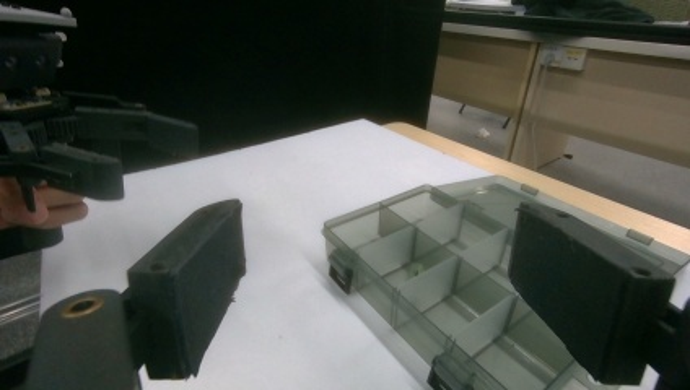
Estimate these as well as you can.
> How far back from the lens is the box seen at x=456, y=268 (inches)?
10.8 in.
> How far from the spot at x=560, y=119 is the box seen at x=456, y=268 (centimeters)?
163.9 cm.
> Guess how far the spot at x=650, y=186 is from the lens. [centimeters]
188.3 cm.
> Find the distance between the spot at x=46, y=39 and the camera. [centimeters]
23.0 cm.
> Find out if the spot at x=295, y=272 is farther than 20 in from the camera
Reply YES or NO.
NO.
